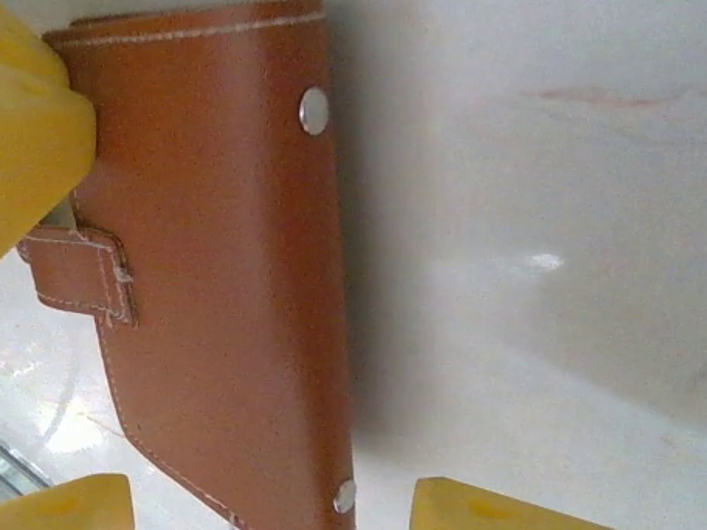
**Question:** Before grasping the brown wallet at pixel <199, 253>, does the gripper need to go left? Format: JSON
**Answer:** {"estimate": true}

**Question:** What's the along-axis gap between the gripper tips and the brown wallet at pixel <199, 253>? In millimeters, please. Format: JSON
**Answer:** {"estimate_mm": 32}

